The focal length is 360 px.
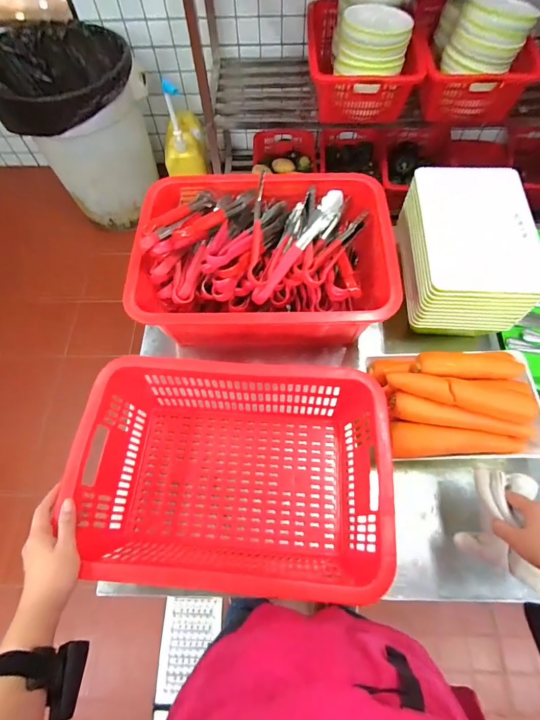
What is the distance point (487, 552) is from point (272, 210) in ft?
2.153

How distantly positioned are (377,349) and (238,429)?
1.146 feet

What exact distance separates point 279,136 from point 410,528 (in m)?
1.889

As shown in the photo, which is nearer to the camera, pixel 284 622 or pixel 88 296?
pixel 284 622

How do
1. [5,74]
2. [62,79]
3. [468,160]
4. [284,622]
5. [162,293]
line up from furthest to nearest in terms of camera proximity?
[468,160]
[62,79]
[5,74]
[162,293]
[284,622]

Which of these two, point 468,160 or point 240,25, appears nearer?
point 240,25

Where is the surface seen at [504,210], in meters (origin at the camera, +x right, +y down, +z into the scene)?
(0.445, -0.285, 0.687)

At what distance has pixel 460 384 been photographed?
1.909 feet

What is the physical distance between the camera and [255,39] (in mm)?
1548

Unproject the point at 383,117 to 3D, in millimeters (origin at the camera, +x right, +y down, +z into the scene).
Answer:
(424, -911, 1356)

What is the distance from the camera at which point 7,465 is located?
1657 mm

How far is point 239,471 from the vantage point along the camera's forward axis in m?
0.658

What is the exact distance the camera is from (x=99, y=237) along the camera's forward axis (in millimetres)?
1823

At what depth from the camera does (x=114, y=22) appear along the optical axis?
4.921 feet

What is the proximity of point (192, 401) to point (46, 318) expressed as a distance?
1.608 meters

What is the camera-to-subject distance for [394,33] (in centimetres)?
121.4

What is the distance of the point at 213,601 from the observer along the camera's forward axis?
4.000 ft

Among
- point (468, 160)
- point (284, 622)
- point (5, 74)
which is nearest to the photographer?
point (284, 622)

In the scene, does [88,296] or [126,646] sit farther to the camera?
[88,296]

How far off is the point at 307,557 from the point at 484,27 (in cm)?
165.6

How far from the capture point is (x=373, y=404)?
553 mm

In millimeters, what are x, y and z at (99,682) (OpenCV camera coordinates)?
(-513, 971, 1089)

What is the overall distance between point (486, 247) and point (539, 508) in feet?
1.550
